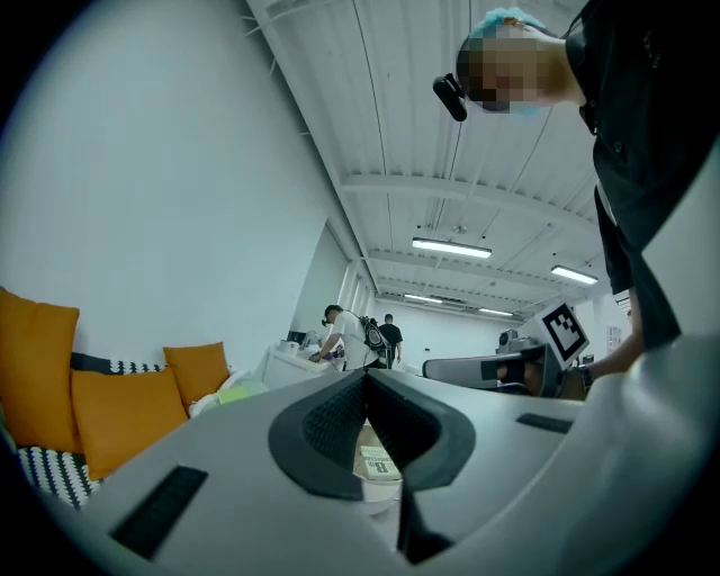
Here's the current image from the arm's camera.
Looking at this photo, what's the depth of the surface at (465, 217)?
Estimated at 204.4 cm.

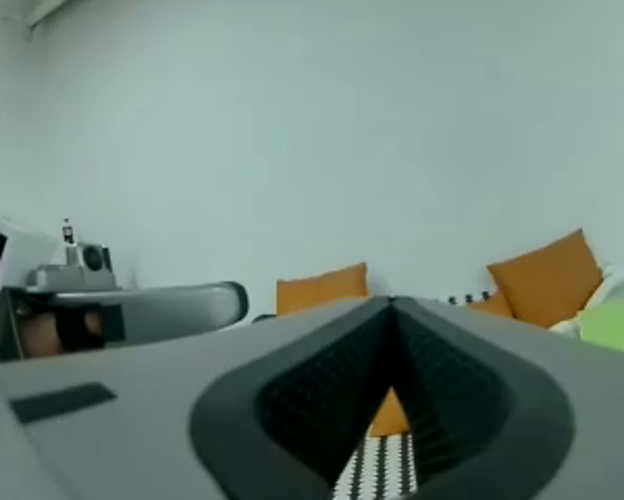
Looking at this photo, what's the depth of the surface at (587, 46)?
Estimated at 75.3 cm.

